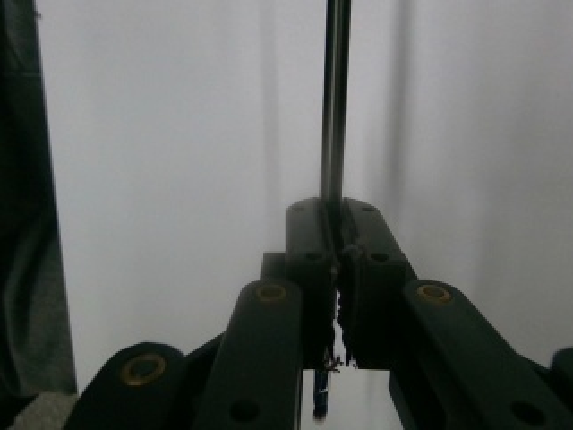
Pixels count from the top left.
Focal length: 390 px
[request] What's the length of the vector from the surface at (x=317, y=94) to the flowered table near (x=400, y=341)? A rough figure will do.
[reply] flowered table not visible
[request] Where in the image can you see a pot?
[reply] not in the image
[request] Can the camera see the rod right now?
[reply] yes
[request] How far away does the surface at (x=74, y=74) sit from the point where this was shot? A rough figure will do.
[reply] approximately 7 inches
